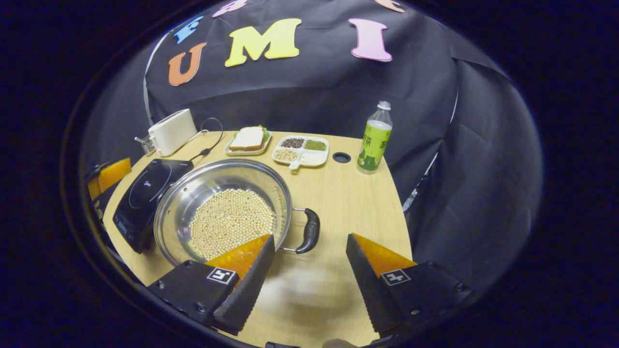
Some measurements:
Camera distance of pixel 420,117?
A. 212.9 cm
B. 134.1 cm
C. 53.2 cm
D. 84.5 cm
C
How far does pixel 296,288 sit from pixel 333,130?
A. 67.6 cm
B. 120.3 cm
A
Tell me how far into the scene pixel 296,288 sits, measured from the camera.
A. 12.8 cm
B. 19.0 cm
B
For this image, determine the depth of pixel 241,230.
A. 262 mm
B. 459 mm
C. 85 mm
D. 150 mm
A
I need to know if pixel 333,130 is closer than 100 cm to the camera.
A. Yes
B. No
A
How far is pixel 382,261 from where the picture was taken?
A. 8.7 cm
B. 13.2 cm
A
